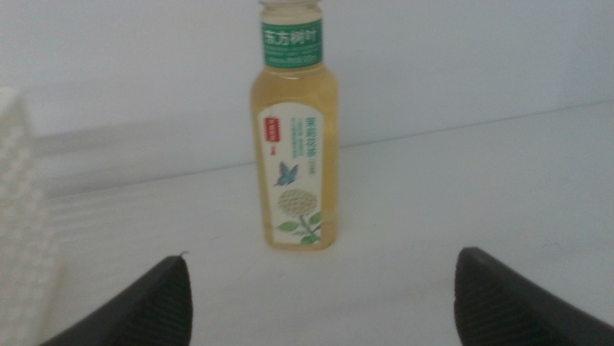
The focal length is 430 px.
What is the Euclidean distance from the gripper fingertips to the bottle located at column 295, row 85? [mm] Number only.
Answer: 179
